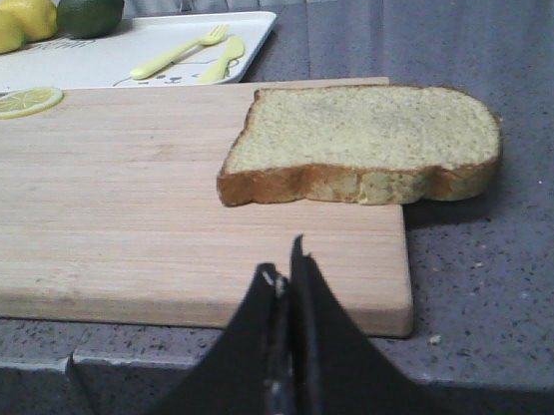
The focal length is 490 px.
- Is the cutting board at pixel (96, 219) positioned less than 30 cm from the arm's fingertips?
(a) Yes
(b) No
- (a)
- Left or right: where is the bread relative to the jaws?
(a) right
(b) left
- (a)
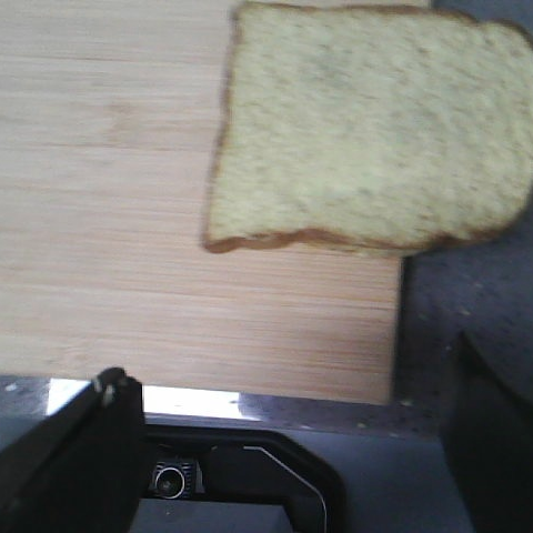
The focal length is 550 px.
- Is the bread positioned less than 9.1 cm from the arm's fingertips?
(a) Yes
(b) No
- (b)
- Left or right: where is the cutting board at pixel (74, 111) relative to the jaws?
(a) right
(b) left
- (b)
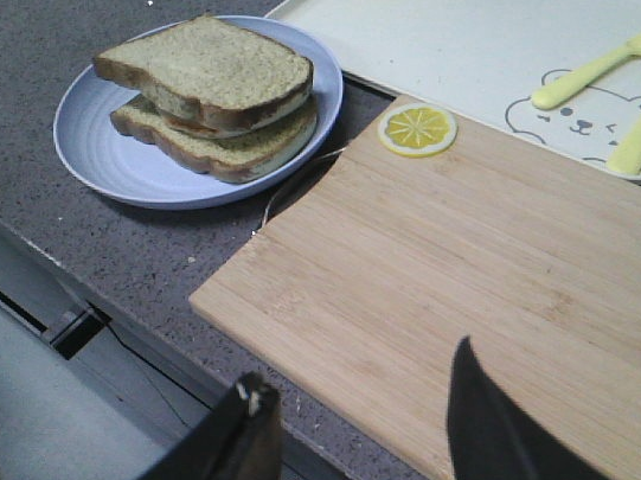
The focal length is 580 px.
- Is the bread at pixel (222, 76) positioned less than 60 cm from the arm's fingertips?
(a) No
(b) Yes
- (b)
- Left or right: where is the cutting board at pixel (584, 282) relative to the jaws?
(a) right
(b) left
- (a)
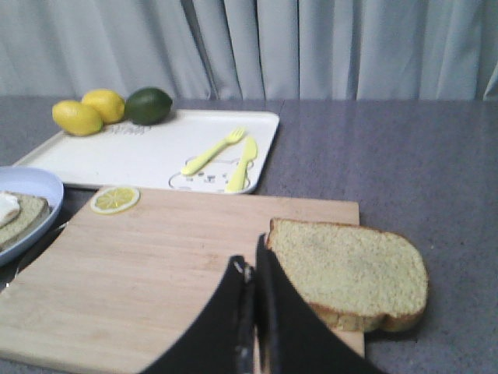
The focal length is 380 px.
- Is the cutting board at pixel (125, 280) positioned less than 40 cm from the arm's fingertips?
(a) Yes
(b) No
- (a)
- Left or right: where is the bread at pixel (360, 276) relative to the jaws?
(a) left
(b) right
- (b)
